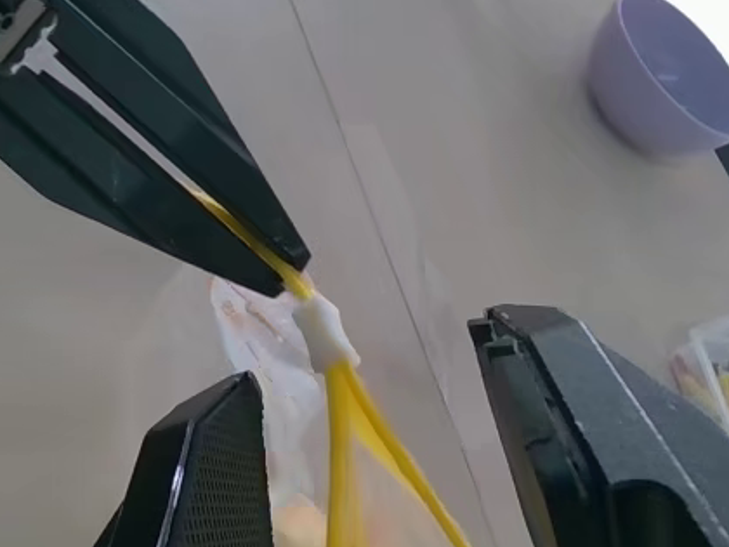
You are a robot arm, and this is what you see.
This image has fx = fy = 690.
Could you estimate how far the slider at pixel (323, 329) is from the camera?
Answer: 12 centimetres
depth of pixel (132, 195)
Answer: 11 centimetres
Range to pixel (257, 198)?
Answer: 12 centimetres
